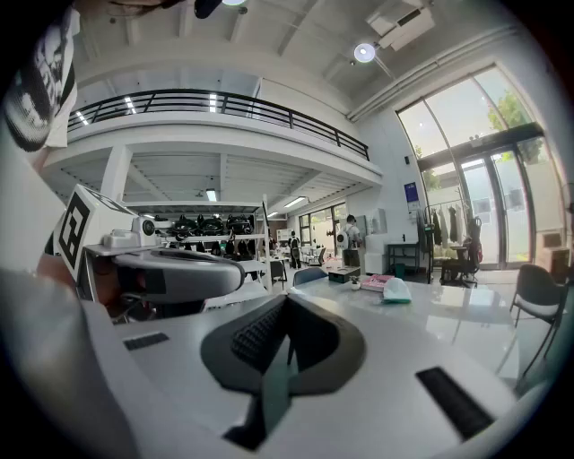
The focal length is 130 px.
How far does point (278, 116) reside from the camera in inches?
85.82

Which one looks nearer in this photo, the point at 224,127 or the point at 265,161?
the point at 224,127

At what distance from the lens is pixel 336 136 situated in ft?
9.19

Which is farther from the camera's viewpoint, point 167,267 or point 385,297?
point 385,297

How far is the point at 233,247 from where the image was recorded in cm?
212.3

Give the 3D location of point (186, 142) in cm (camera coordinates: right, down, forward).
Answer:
(-128.1, -105.8, 131.2)

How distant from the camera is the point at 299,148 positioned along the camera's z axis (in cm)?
201.5

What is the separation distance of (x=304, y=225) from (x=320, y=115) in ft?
12.26

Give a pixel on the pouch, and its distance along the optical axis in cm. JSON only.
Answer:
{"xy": [395, 290], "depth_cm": 56.6}

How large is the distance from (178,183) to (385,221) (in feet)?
17.44

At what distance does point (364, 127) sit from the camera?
3.38 meters

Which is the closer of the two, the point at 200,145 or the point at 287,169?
the point at 200,145

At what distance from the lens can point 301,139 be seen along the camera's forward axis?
1.95 metres

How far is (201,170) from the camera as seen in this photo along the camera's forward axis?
2.41m

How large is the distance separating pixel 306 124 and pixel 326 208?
3236 mm

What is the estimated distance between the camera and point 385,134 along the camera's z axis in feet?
9.37

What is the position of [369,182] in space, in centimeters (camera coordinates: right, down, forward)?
(210.1, -112.6, 306.6)

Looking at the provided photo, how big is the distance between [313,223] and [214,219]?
14.189 feet
